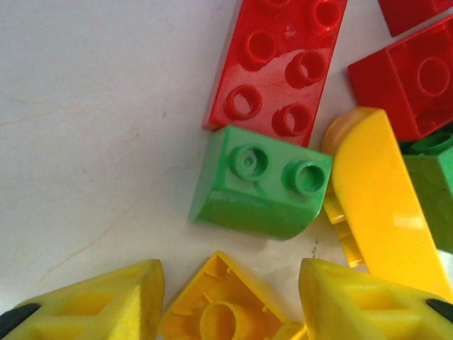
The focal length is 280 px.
Measuring distance in pixels from the image's bottom edge, which of the green brick at (262, 184) or the upturned yellow brick at (226, 308) is farther?
the green brick
Calling sorted(objects, key=lambda o: o.y) on pixel coordinates with y pointing down, which is last, the upturned yellow brick at (226, 308) or the green brick at (262, 184)?
the upturned yellow brick
